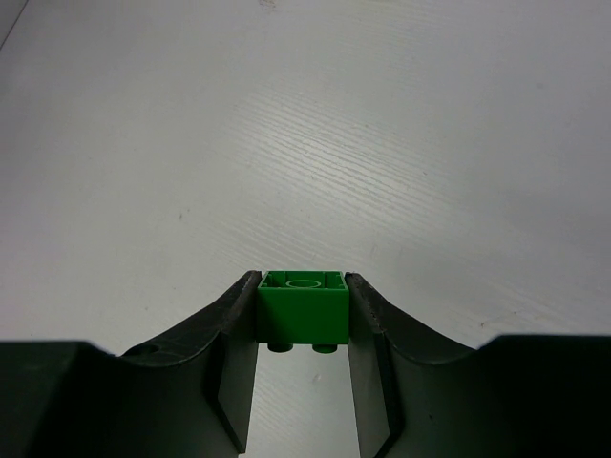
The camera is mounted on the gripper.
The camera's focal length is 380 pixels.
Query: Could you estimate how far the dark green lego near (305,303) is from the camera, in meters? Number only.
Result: 0.125
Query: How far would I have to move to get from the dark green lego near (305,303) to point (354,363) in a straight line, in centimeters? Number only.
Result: 2.4
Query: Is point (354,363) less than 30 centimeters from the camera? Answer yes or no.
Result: yes
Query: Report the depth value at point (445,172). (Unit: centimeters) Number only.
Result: 22.1
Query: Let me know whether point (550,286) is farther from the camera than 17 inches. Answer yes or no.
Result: no
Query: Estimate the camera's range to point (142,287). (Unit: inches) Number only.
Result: 10.4
